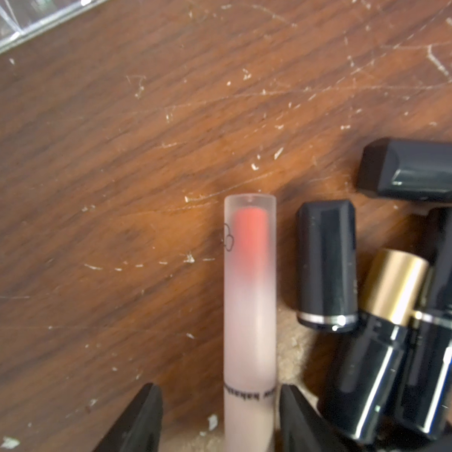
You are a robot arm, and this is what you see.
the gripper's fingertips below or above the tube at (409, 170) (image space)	below
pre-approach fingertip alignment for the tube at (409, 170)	6 centimetres right / 7 centimetres up
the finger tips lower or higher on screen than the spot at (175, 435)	higher
